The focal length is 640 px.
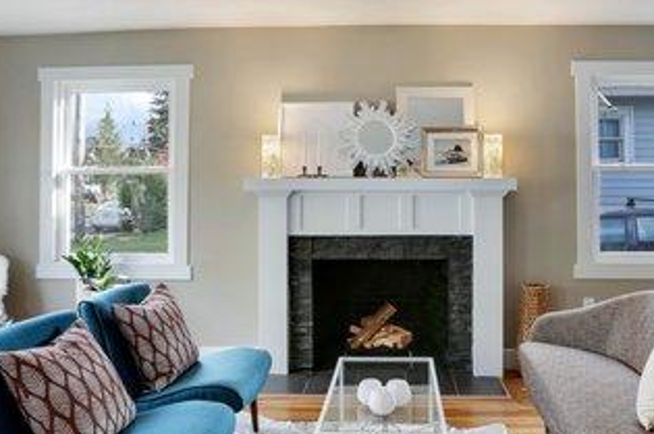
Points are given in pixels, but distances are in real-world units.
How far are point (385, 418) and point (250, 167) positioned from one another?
2600 millimetres

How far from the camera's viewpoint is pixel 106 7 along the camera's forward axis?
4135 mm

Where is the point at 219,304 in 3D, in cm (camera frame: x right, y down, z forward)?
(-77, 63, 464)

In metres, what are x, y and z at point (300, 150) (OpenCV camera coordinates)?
(-0.18, -0.46, 4.49)

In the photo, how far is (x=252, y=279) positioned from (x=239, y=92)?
4.37ft

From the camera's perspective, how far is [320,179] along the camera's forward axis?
170 inches

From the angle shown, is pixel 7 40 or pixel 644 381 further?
pixel 7 40

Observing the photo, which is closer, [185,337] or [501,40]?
[185,337]

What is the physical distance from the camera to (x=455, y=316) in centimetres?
435

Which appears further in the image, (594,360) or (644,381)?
(594,360)

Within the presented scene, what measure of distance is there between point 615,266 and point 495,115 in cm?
137

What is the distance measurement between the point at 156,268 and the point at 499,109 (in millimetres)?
2695

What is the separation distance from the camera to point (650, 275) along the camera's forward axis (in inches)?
169

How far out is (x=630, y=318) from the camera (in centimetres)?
303

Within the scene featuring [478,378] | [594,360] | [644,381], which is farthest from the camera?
[478,378]

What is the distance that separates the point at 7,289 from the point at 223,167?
5.81 ft

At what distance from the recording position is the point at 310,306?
4.44 metres

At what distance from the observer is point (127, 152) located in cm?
484

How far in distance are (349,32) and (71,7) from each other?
70.0 inches

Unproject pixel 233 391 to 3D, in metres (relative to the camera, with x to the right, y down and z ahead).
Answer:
(-0.39, 0.75, 2.73)

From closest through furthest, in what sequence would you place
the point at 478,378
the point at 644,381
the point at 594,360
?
1. the point at 644,381
2. the point at 594,360
3. the point at 478,378

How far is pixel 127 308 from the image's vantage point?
9.38 feet

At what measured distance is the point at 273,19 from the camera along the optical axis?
4.37 metres
